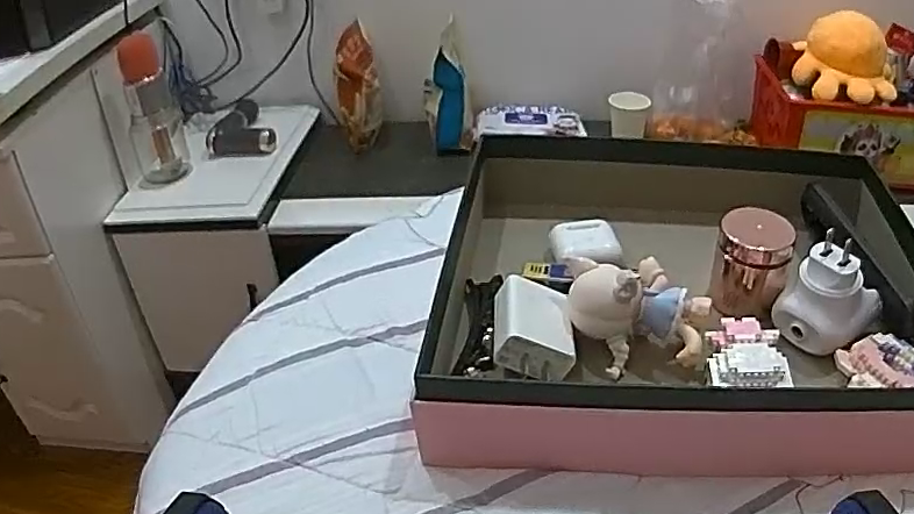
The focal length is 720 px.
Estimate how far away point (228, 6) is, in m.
1.214
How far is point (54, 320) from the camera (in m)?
1.007
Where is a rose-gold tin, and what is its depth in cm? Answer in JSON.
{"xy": [754, 259], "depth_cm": 39.3}
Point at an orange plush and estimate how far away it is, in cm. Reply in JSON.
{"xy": [850, 56], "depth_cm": 107.1}
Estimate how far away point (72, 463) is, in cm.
119.8
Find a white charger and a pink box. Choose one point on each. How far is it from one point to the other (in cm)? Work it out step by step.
White charger: pixel (530, 329), depth ~ 37.0 cm
Pink box: pixel (699, 436), depth ~ 31.9 cm
Offset in the image plane ~ 9.1 cm
Depth offset = 37.0 - 31.9 = 5.1 cm
Total distance = sqrt(offset in the image plane**2 + depth offset**2) = sqrt(9.1**2 + 5.1**2) = 10.4 cm
